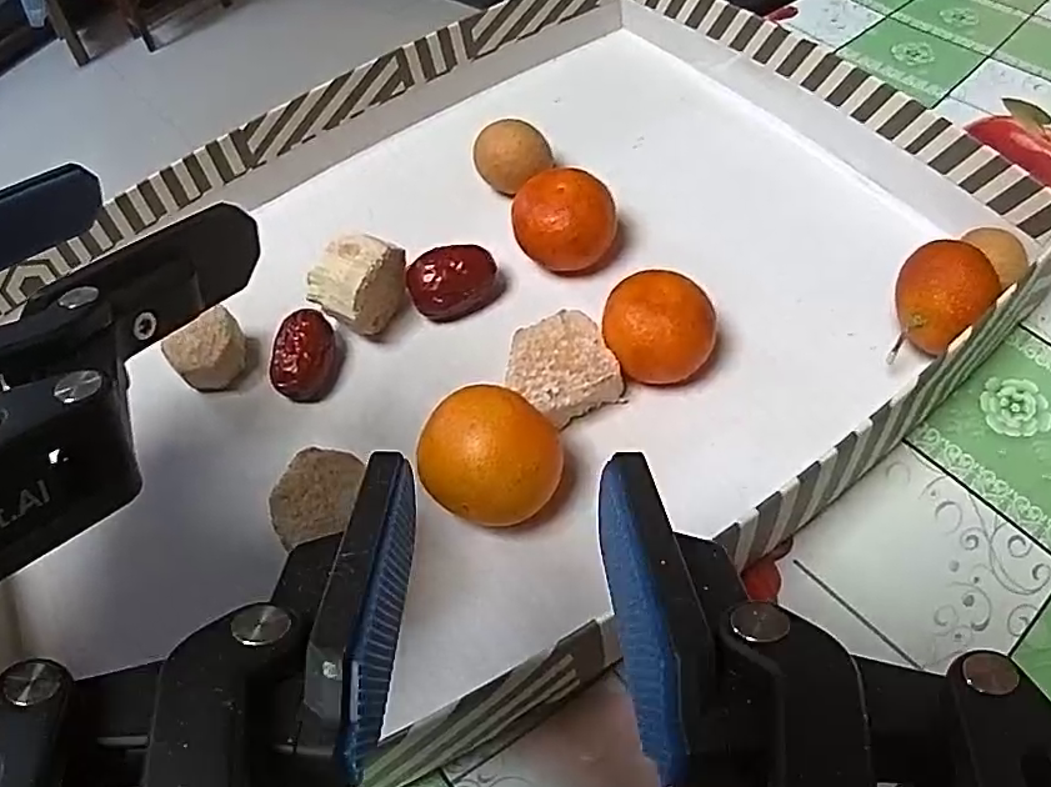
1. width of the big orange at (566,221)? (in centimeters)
3.2 centimeters.
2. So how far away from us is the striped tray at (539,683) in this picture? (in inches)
5.3 inches.
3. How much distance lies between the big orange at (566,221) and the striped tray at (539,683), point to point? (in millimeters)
134 millimeters.
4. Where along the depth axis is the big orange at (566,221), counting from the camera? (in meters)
0.227 meters.
